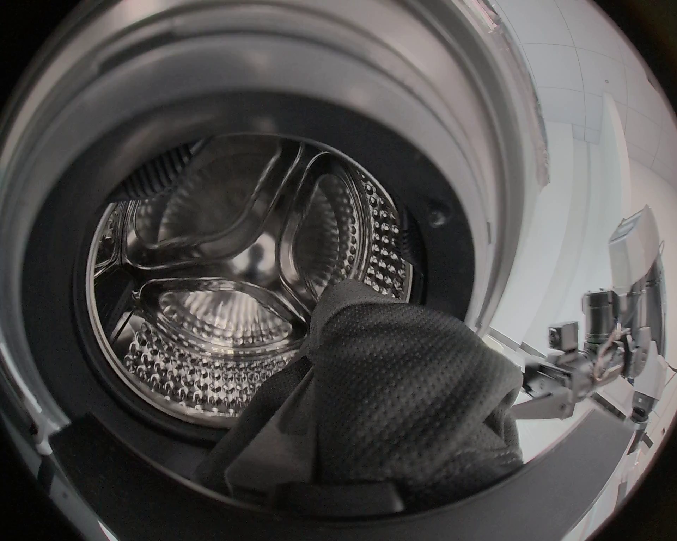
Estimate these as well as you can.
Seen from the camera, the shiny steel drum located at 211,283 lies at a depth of 291 millimeters.
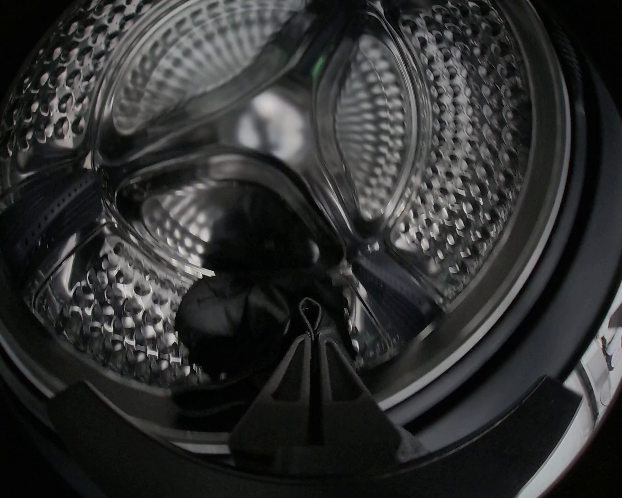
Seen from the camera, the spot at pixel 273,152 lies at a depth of 176 millimeters.
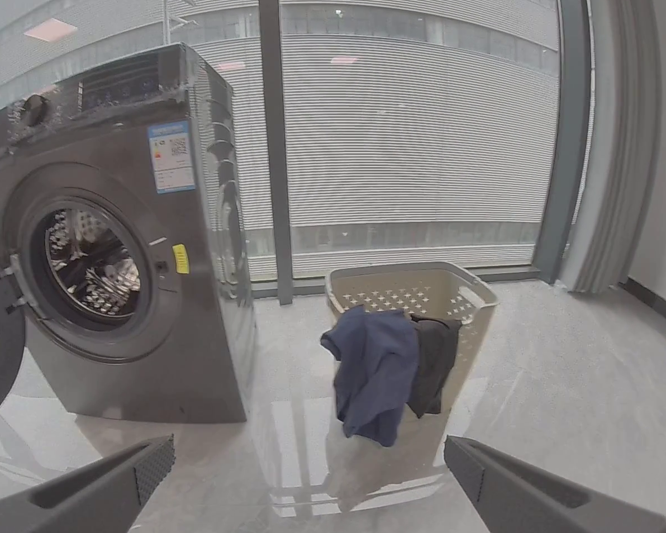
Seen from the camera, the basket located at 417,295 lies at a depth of 829 millimeters.
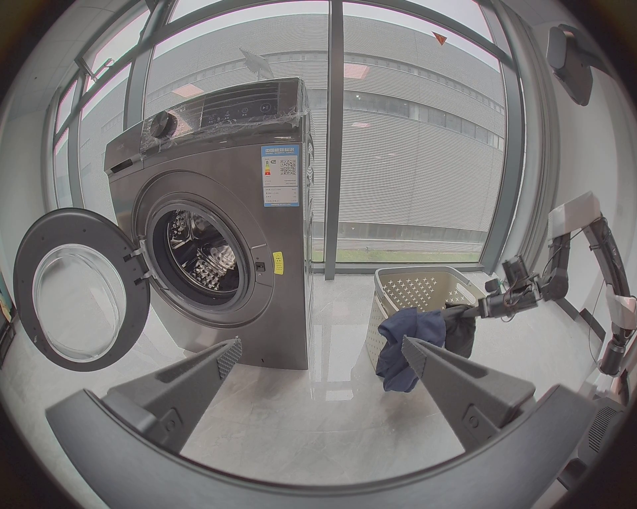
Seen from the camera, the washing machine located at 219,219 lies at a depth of 333 millimeters.
